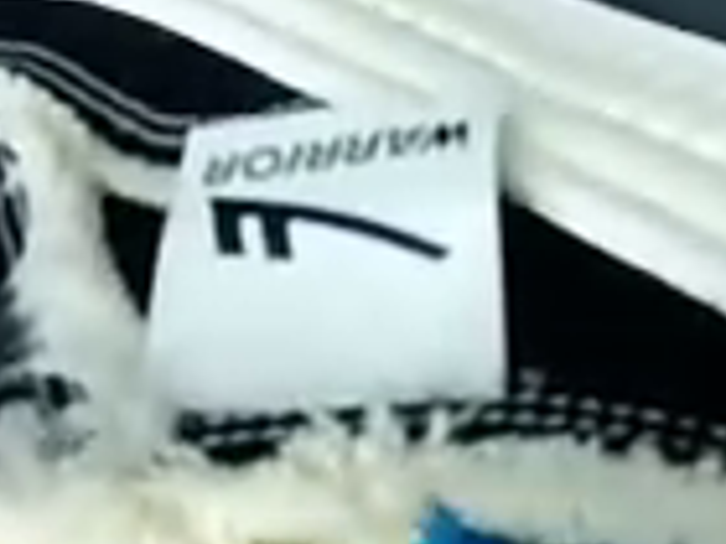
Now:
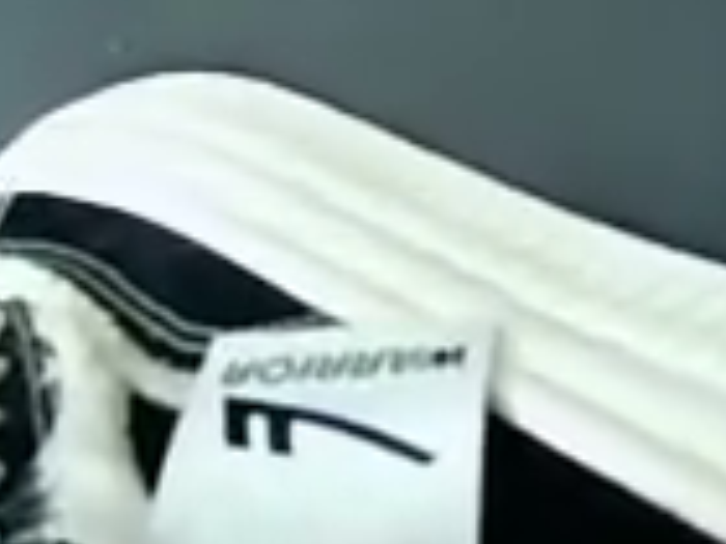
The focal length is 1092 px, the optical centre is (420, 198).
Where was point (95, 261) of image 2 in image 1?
[51, 54]
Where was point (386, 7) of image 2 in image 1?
out of view
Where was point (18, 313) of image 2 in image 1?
out of view
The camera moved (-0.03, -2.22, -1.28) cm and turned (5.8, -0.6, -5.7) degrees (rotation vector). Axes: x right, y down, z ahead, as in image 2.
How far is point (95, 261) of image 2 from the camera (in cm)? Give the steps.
In image 1: (51, 54)
Lens distortion: too large to triangulate
Depth ~ 16.5 cm
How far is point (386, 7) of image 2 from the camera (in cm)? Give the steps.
In image 1: out of view, so can't triangulate
Depth ~ 15.6 cm
